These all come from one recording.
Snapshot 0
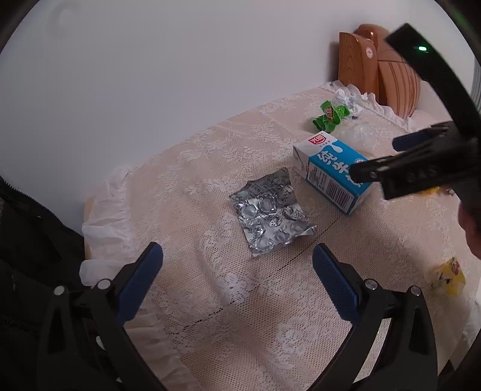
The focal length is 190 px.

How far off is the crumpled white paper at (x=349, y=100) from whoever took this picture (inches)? 12.4 inches
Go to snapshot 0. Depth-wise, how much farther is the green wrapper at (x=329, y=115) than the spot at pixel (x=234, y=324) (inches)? 4.7 inches
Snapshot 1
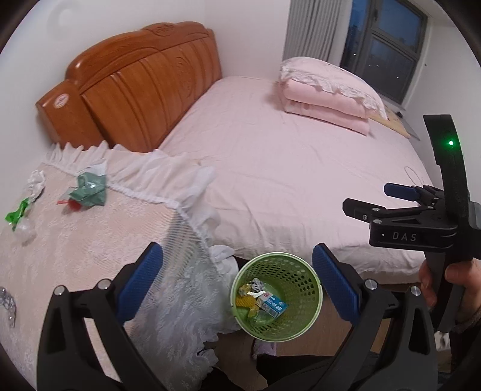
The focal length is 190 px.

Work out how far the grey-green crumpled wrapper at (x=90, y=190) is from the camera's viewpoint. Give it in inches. 9.8 inches
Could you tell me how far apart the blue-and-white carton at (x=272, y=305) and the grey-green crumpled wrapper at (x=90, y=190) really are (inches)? 26.1 inches
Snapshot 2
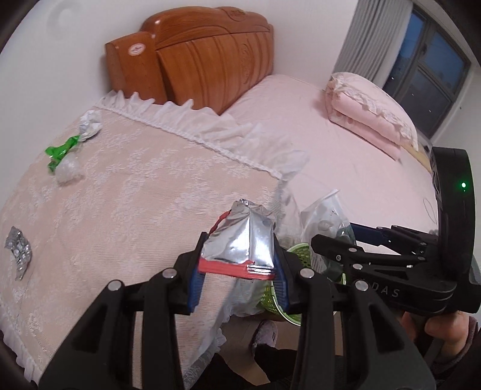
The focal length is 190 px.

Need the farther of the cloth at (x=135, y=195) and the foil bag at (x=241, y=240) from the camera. the cloth
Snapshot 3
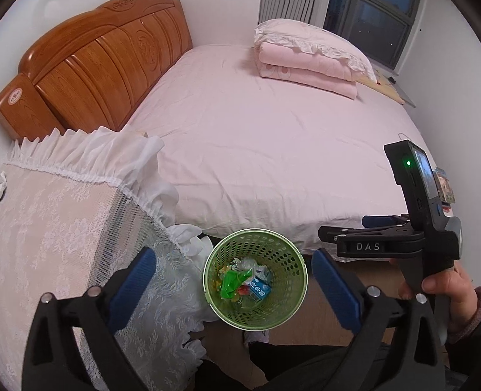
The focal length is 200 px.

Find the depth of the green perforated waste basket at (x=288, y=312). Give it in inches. 16.5 inches
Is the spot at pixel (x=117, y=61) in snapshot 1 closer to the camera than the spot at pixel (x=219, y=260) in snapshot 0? no
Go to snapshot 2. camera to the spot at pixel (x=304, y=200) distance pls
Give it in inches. 26.5 inches
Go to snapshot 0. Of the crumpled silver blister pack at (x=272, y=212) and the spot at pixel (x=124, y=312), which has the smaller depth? the spot at pixel (x=124, y=312)
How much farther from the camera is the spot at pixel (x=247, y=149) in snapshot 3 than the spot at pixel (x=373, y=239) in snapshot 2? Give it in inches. 21.1 inches
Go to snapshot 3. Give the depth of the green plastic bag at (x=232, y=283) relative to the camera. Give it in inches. 24.8 inches
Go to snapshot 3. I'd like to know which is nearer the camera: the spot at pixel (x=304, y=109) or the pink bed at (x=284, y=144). the pink bed at (x=284, y=144)
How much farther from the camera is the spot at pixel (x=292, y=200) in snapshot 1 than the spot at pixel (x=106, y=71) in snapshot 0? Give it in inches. 18.7 inches
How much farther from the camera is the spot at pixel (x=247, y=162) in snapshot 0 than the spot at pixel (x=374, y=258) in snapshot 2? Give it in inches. 6.9 inches
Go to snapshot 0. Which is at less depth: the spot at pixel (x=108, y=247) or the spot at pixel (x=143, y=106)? the spot at pixel (x=108, y=247)
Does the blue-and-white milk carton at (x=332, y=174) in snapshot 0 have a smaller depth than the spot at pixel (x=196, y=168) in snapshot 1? yes
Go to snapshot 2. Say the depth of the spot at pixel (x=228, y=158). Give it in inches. 12.2 inches
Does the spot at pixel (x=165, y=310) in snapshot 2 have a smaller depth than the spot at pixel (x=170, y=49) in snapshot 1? yes
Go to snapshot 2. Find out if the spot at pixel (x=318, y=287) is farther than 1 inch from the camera yes
